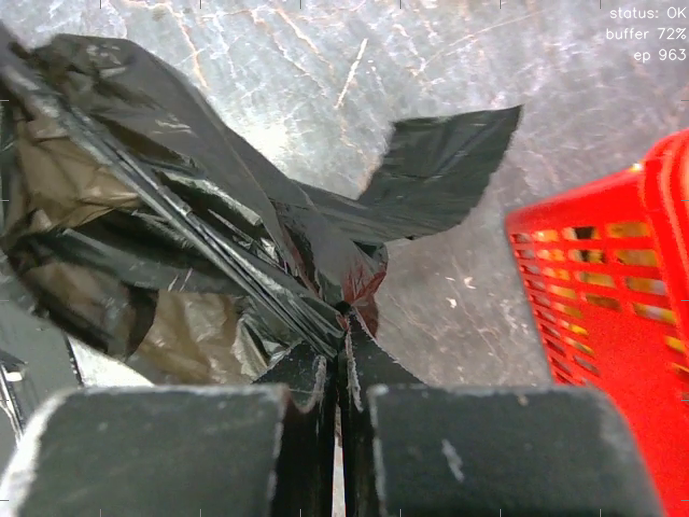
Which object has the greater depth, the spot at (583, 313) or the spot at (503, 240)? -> the spot at (503, 240)
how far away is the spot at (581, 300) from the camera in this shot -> 28.7 centimeters
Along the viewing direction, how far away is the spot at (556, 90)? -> 39.5 centimeters
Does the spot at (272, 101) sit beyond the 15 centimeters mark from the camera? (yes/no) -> yes
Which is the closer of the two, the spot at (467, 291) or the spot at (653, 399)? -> the spot at (653, 399)
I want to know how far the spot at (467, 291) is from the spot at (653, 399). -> 17.9 centimeters
